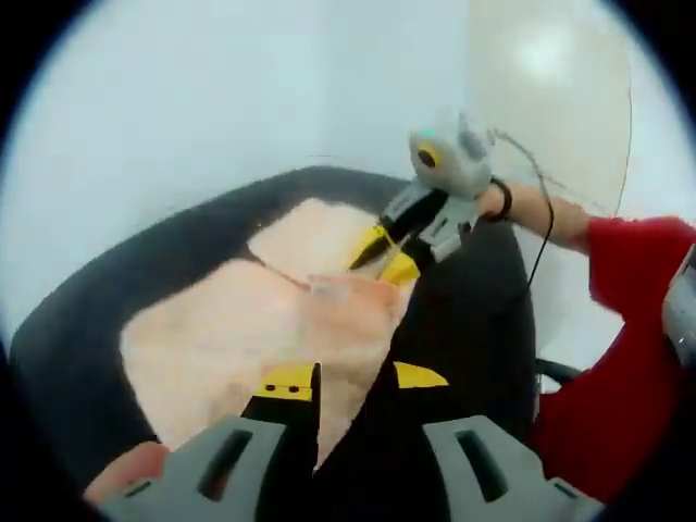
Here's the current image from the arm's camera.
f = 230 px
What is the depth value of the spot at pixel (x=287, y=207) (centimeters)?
Approximately 44.4 cm.
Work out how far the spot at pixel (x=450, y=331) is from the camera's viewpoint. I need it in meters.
0.200 m, roughly.
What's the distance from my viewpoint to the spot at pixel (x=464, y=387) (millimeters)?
149 mm or so.
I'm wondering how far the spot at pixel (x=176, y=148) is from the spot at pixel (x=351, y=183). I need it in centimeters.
Straight line: 47.5 cm.
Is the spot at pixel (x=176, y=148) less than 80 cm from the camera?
Yes
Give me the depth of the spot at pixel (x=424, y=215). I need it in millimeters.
It's 249 mm away.
